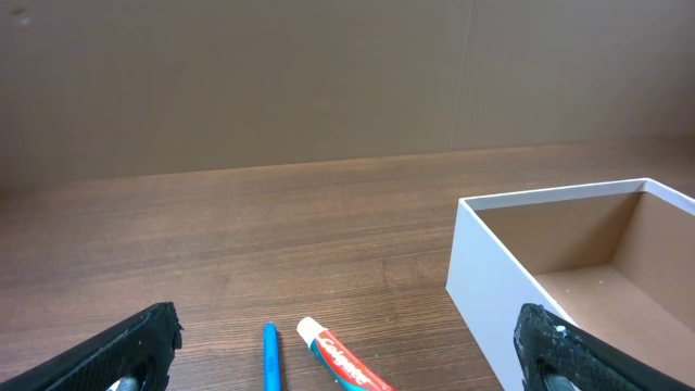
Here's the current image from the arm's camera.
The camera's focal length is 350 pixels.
Prompt: If the end effector travels 20 centimeters straight along where it's pointed, does it stop short of the toothpaste tube? Answer yes or no.
Response: no

Prompt: The gripper needs to line up with the toothpaste tube; what side-to-side move does that take (centimeters)? Reply in plain English.
Response: The left-right offset of the toothpaste tube with respect to the end effector is 0.2 centimeters to the left.

